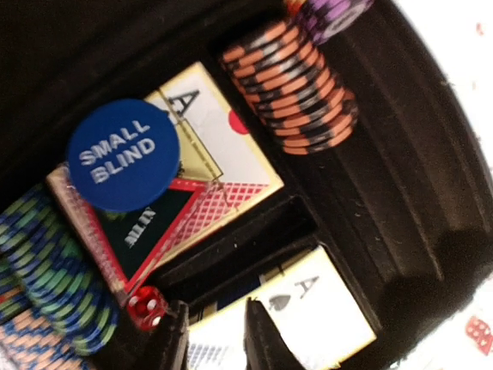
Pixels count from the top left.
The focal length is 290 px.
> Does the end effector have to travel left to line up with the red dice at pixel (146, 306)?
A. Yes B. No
A.
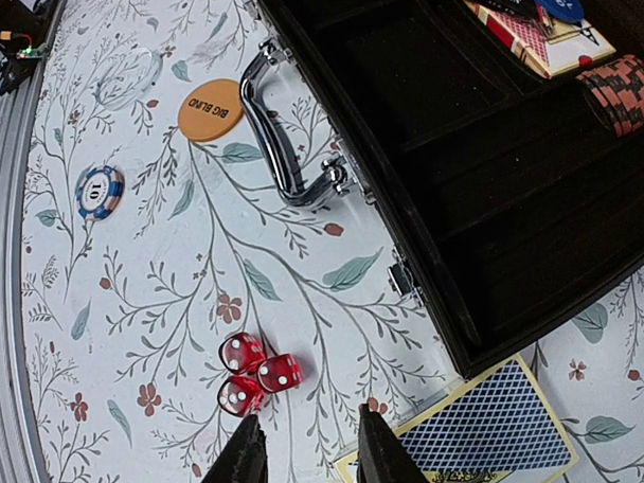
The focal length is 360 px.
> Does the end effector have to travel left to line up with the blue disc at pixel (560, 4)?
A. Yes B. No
B.
